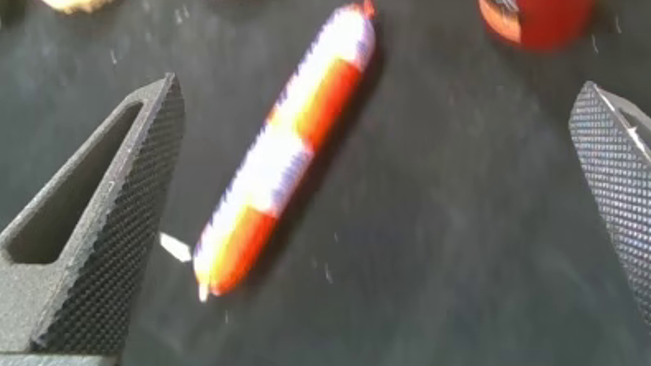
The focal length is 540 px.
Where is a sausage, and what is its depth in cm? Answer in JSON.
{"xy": [284, 152], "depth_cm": 28.0}
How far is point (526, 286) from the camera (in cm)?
25.1
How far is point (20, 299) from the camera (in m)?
0.07
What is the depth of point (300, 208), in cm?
29.3
